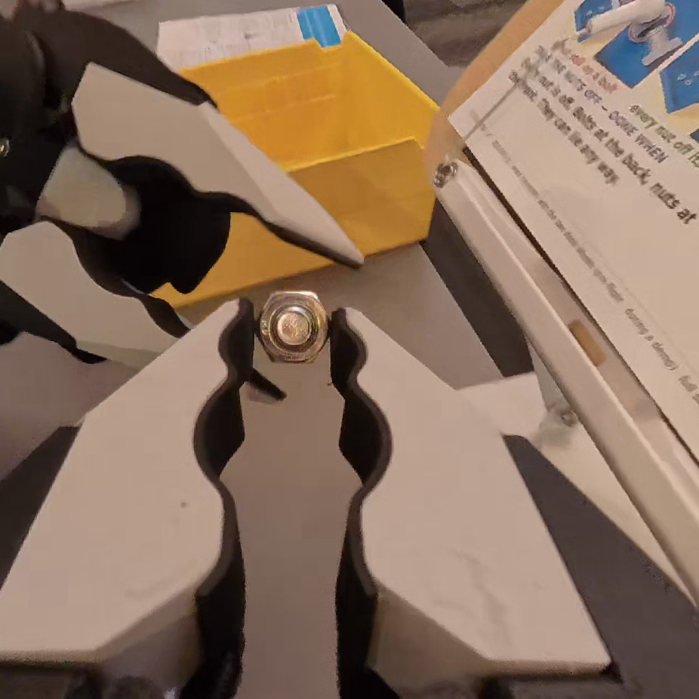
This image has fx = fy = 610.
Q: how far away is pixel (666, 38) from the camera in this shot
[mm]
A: 234 millimetres.
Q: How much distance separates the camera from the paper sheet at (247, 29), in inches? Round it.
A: 37 inches.
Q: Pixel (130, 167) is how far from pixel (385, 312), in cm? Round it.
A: 30 centimetres.
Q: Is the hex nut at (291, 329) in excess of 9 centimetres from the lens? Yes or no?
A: Yes.
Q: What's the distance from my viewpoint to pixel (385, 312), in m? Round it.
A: 0.47 metres.
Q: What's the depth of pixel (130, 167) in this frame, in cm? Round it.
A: 18 centimetres.
